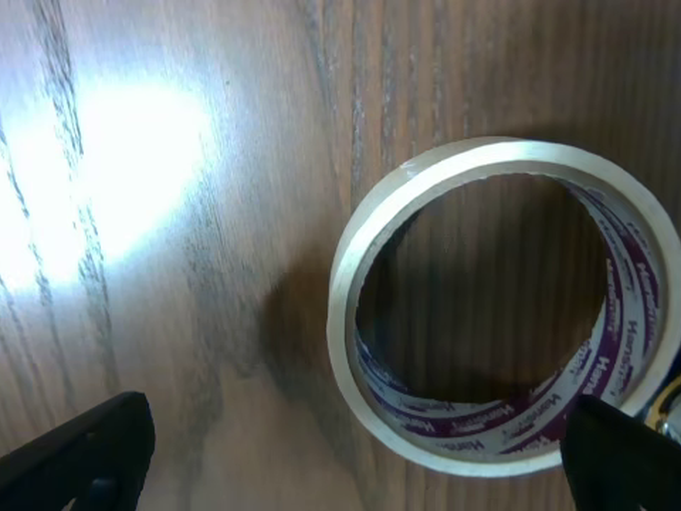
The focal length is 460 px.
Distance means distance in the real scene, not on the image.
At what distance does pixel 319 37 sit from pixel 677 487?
11.5cm

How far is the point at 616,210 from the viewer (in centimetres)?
11.0

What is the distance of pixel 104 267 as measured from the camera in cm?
13.4

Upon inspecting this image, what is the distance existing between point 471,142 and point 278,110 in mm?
50

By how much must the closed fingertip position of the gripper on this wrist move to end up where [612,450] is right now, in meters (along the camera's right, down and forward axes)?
(0.044, -0.001, -0.019)

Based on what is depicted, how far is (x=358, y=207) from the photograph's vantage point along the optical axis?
0.128 meters

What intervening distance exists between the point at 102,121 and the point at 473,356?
12.5 centimetres

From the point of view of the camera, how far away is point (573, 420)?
0.091 metres

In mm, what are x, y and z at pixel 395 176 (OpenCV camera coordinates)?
(14, -20, 118)

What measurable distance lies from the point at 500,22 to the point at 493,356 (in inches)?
3.74

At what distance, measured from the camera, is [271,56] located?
117mm

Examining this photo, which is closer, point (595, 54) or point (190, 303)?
point (595, 54)

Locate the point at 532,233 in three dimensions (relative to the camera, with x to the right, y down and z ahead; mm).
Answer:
(55, -6, 130)

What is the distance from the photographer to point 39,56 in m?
0.117

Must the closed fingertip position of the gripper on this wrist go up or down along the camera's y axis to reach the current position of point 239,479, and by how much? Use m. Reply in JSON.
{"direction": "down", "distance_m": 0.041}

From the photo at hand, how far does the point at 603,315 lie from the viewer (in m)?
0.136

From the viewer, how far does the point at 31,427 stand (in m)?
0.149

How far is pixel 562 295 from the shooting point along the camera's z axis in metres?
0.136

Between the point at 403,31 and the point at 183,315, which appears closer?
the point at 403,31

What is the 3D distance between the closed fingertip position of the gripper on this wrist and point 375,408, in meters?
0.026

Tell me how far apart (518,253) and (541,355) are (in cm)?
3.5

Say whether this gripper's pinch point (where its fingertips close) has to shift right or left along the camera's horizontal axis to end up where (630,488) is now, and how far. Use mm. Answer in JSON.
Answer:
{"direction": "right", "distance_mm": 45}

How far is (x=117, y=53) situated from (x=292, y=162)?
0.168 ft

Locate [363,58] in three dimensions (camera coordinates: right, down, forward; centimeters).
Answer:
(0.6, -5.0, 11.7)
